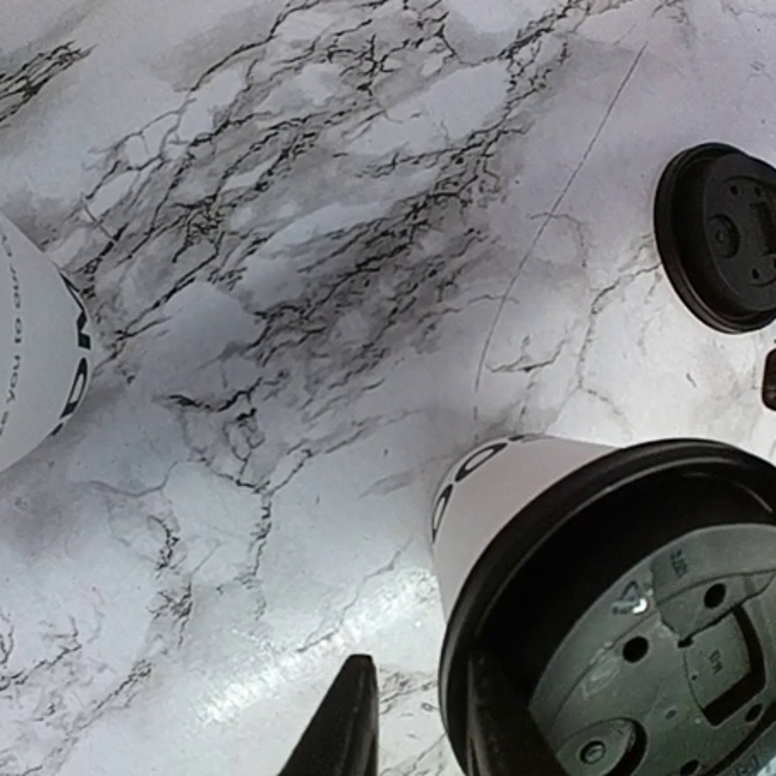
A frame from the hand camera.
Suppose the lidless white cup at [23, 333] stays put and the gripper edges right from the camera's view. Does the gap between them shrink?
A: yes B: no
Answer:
B
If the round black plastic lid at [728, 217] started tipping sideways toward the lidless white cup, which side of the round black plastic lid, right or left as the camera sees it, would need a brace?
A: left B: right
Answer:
A
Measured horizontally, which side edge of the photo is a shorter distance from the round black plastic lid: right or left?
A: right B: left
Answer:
A
